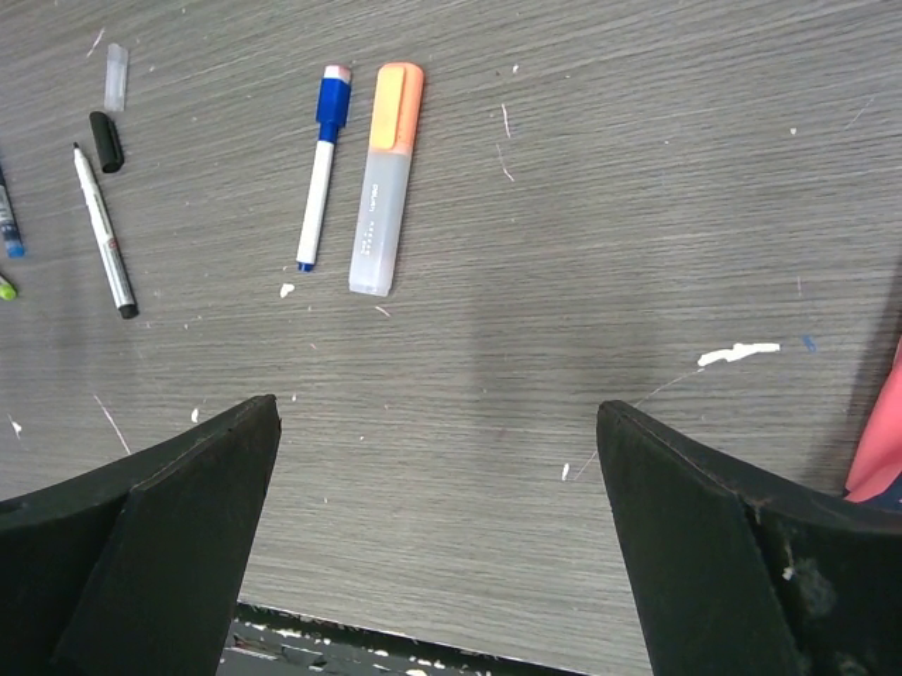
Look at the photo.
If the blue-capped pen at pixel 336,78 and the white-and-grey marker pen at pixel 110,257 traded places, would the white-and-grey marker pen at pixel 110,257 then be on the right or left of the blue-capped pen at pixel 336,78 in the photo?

Right.

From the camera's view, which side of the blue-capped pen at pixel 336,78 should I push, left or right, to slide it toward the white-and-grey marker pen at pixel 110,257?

Right.

